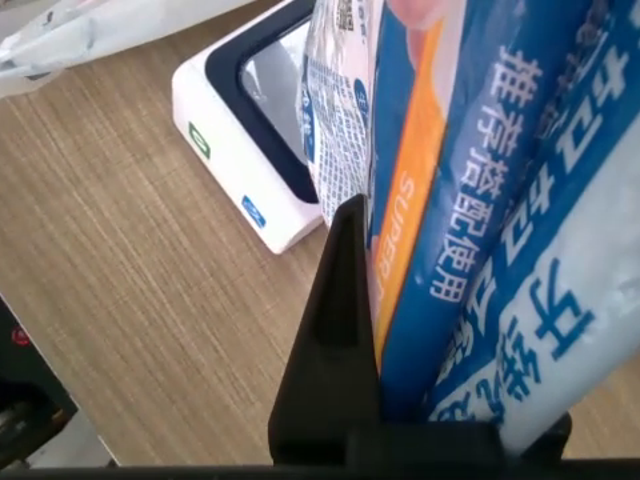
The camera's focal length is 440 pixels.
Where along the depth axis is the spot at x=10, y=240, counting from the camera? 0.210 metres
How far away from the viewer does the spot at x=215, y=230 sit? 0.230 metres
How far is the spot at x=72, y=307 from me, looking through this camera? 0.210 metres
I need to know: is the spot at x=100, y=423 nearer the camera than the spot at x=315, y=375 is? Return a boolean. False
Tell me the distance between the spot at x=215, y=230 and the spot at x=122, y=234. 0.044 metres
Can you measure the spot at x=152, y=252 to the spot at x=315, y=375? 0.162 metres
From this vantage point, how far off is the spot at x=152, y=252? 0.222 metres
